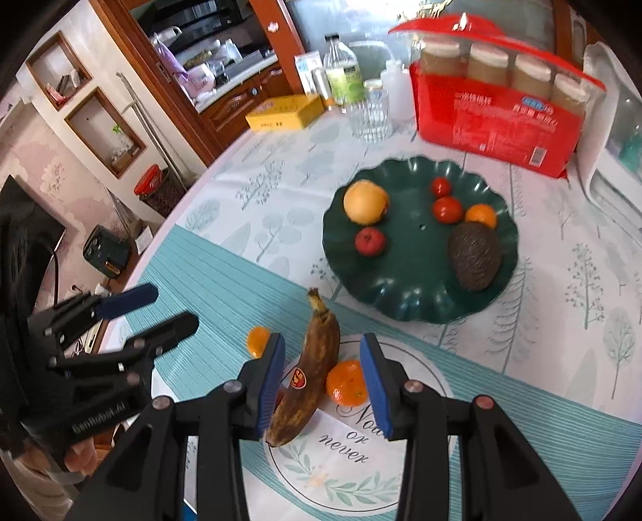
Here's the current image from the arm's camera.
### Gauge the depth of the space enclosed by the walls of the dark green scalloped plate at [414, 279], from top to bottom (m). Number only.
0.020

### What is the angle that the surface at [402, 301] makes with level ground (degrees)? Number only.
26

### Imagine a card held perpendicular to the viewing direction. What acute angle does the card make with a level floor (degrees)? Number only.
34

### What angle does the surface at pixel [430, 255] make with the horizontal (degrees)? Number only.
1

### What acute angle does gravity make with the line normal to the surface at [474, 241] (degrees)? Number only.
16

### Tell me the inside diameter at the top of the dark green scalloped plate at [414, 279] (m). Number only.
0.225

